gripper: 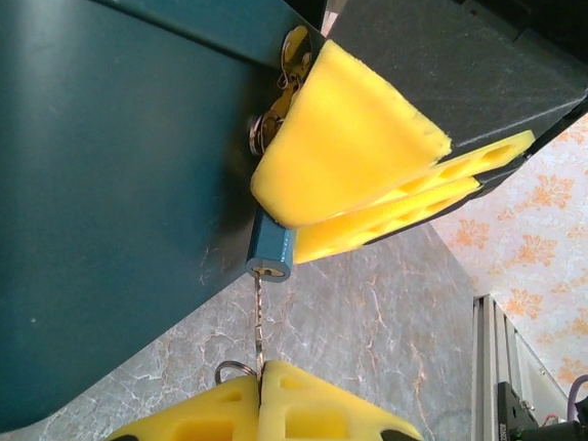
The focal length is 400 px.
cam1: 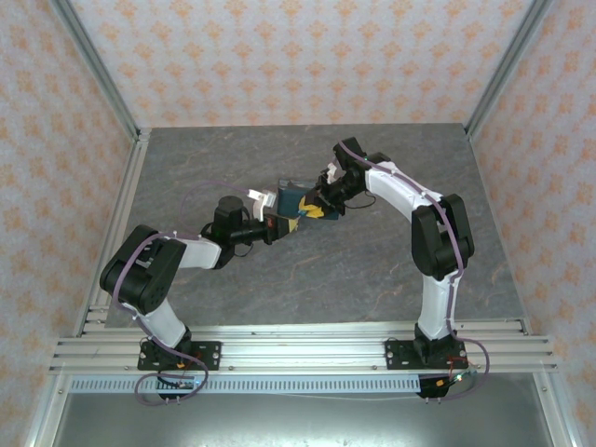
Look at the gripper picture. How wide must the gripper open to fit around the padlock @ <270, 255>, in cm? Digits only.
1.1
